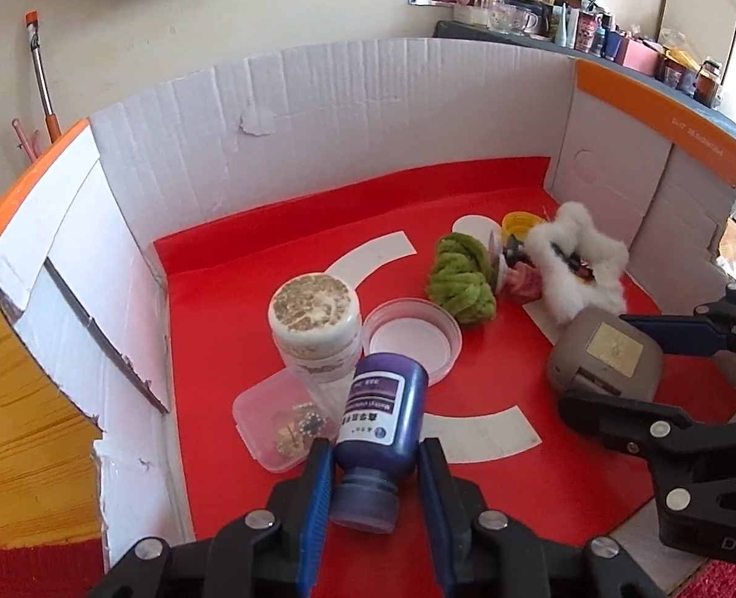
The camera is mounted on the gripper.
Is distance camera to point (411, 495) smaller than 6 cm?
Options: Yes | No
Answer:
No
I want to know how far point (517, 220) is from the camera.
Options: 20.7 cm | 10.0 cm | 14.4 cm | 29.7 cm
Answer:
20.7 cm
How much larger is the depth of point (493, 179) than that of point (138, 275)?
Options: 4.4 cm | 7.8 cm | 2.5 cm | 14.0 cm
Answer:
7.8 cm
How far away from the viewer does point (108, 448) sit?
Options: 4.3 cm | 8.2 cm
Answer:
8.2 cm
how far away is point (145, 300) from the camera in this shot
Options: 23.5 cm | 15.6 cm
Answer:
15.6 cm
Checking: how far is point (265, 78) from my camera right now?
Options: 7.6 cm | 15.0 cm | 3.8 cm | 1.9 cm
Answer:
15.0 cm
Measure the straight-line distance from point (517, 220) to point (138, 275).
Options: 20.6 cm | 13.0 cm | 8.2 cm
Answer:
20.6 cm
